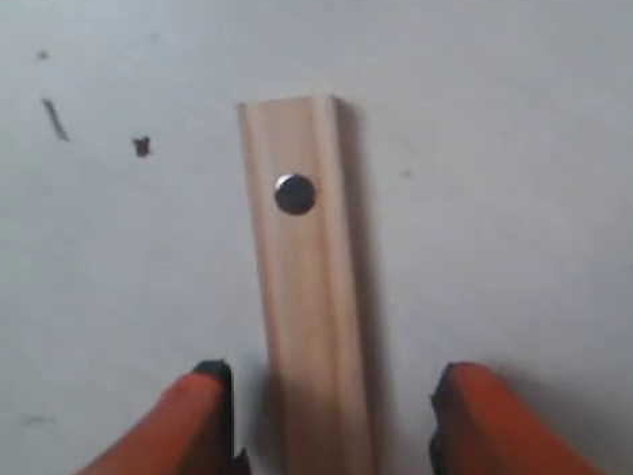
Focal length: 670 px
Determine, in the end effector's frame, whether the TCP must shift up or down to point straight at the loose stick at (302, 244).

Up

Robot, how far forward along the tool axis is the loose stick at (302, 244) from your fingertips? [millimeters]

About 6 millimeters

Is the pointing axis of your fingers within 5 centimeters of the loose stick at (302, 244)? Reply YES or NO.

YES

